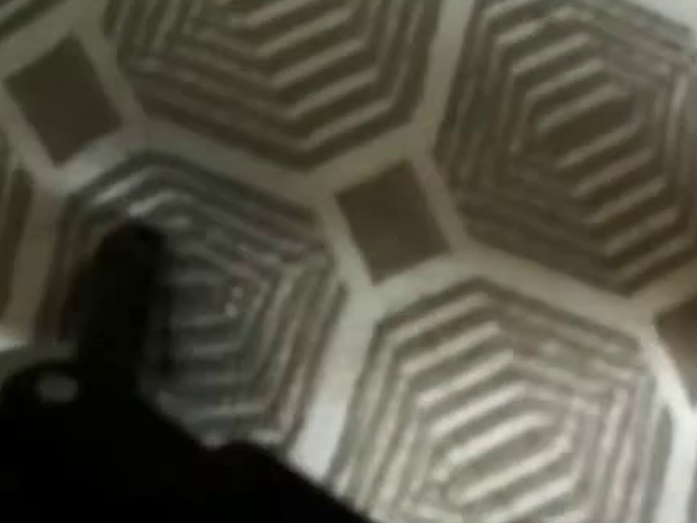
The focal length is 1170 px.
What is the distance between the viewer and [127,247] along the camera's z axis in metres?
0.144

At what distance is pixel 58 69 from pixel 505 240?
0.208ft

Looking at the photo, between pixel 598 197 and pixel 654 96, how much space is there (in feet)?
0.057

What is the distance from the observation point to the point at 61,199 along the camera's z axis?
0.148 meters

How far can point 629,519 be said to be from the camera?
0.159m

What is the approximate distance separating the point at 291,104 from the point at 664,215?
0.180ft

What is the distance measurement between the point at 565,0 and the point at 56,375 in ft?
0.301

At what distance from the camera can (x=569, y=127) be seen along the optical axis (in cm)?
16.4

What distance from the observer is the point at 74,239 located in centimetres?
14.8

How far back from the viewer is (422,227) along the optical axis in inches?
6.15

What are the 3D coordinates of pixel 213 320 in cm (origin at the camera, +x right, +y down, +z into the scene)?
(-1.8, 0.8, 15.1)

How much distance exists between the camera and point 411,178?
0.156m

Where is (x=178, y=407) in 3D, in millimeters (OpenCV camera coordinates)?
(-22, 18, 150)

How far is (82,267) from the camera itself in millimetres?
148

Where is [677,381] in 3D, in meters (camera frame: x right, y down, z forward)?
(0.044, 0.016, 0.164)

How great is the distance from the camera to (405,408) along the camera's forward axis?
15.3 cm

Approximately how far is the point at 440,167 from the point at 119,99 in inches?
1.71

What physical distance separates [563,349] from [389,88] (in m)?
0.041
